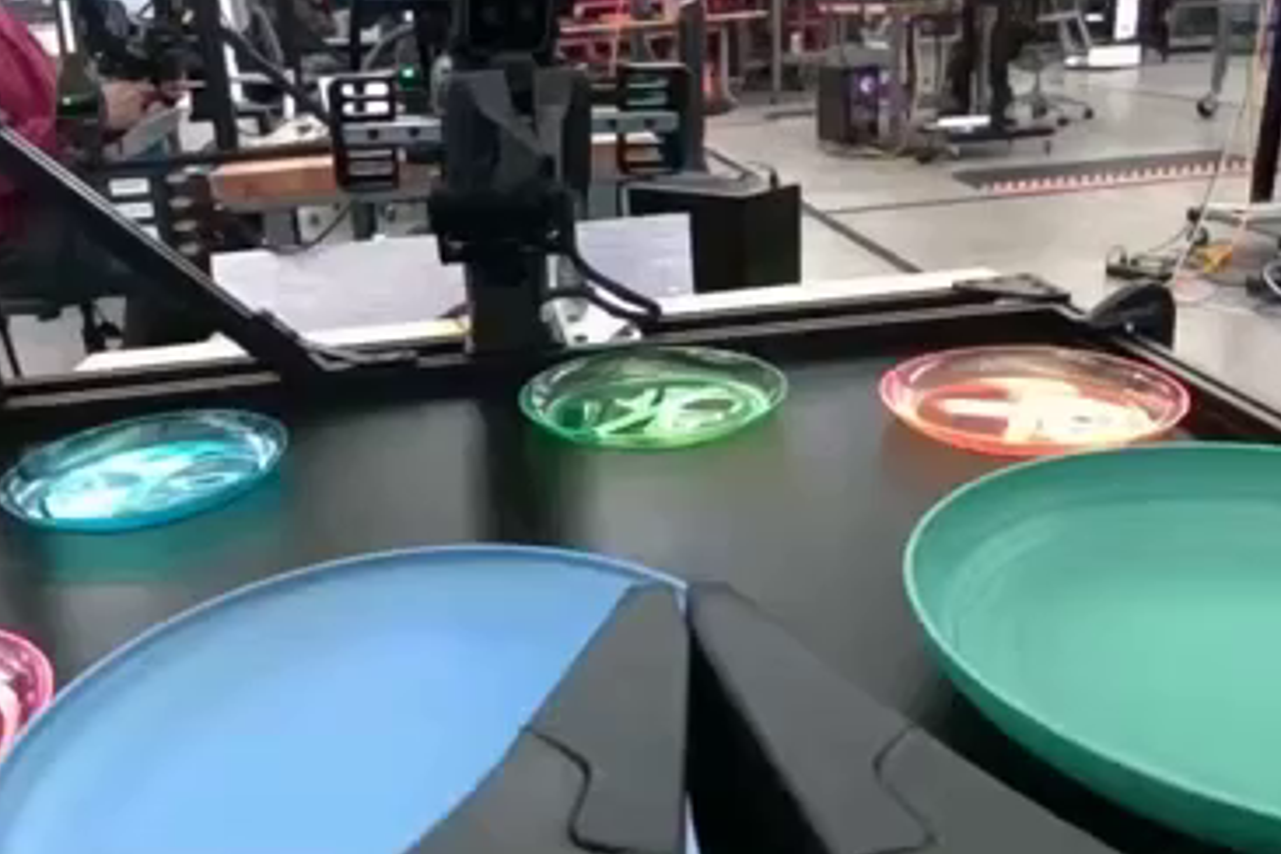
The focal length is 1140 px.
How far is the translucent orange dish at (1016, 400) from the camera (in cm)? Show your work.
Real size ≈ 15.0 cm
Opposite edges: (883, 402), (1188, 402)
Size in the image = 1188 − 883 = 305 px
Distance from the camera = focal length × real size ÷ size in the image = 1140 × 15.0 ÷ 305 = 56.1 cm
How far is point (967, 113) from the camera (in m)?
5.034
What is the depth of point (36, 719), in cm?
36.6
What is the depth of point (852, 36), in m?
5.054
